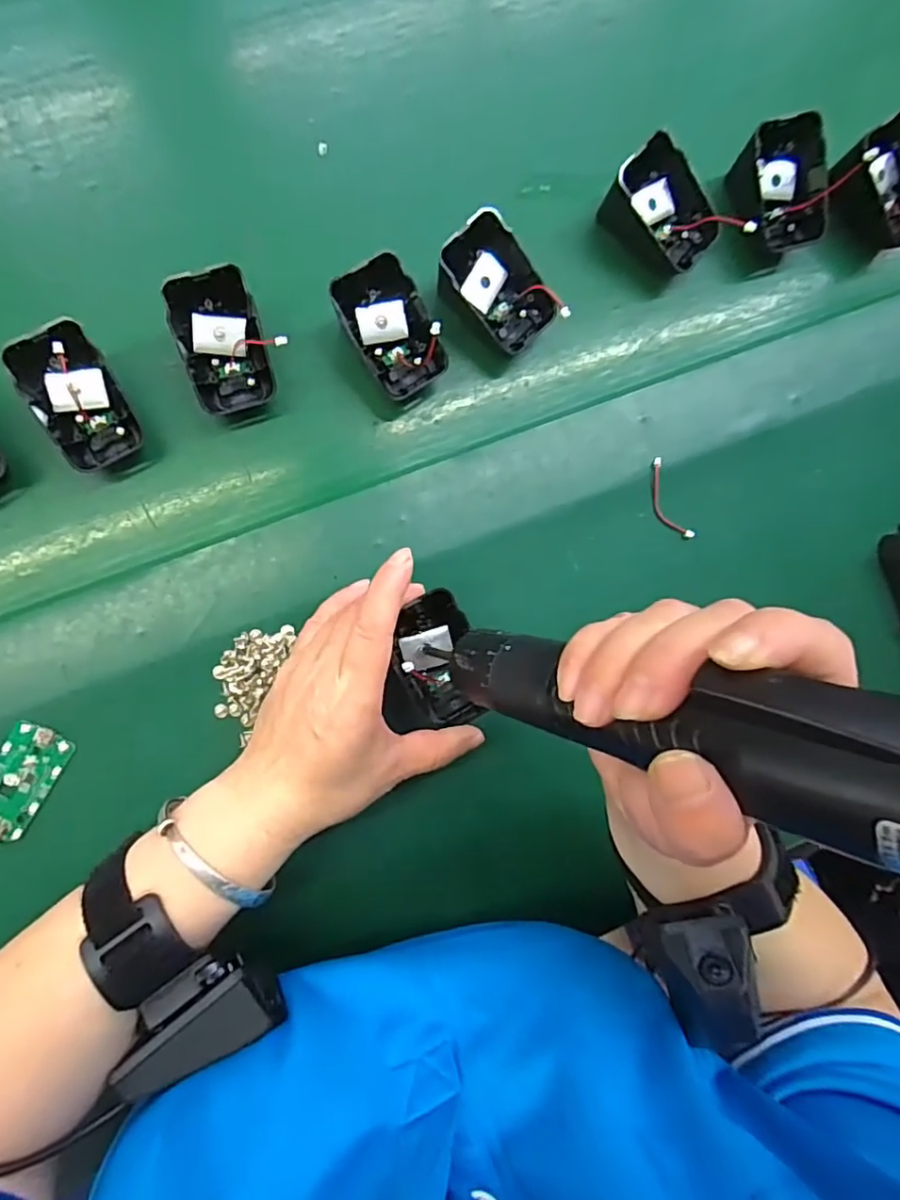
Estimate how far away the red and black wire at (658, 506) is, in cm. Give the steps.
Opposite edges: (652, 460), (689, 540)
Real size: about 5.3 cm
Apparent size = sqrt((689 - 652)^2 + (540 - 460)^2) = 88 px
Focal length: about 590 px
Depth = focal length * real size / apparent size = 590 * 5.3 / 88 = 35.5 cm
